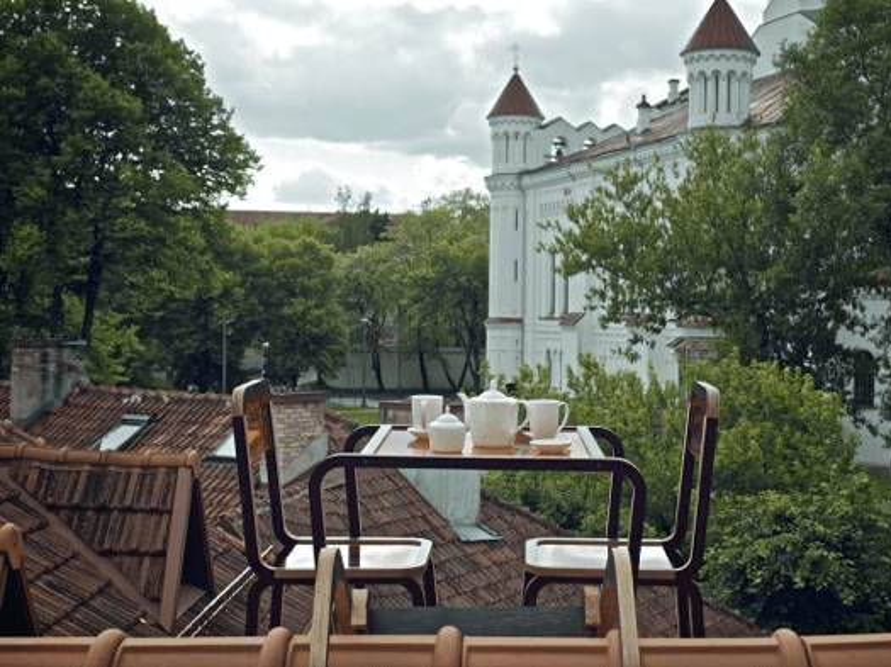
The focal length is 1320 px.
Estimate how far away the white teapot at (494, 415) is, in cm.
411.3
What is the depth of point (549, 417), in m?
4.305
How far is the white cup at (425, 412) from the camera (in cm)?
449.6
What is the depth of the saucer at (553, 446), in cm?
412.5
